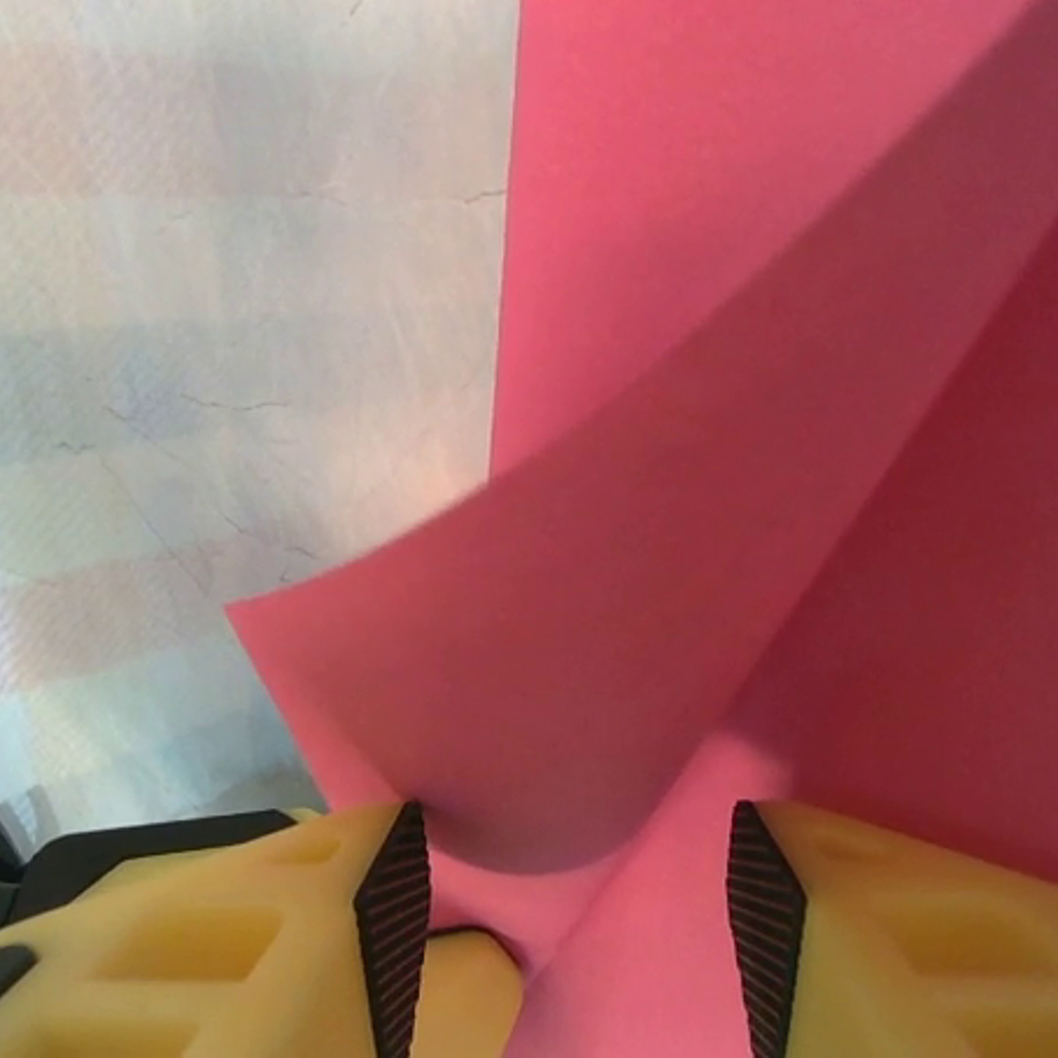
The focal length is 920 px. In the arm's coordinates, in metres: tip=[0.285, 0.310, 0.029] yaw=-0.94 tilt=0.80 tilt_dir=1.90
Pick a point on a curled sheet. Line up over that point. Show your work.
Curled sheet: pixel (870, 154)
Going straight down, the gripper lands at: (595, 835)
Gap right in the image ≈ 0.021 m
Gap up in the image ≈ 0.065 m
Image right, in the arm's axes = (cos(yaw), sin(yaw)) = (cos(-0.94), sin(-0.94)) = (0.590, -0.808)
Image up, in the arm's axes = (-sin(yaw), cos(yaw)) = (0.808, 0.590)
Move = gap right × image right + gap up × image up = 0.021 × (0.590, -0.808) + 0.065 × (0.808, 0.590) = (0.065, 0.021) m
Target = tip + move = (0.285, 0.310) + (0.065, 0.021) = (0.350, 0.331) m
Distance to move = √(0.065² + 0.021²) = 0.068 m
Lined up before moving (within 0.02 m)? 0.068 ≥ 0.02, so no
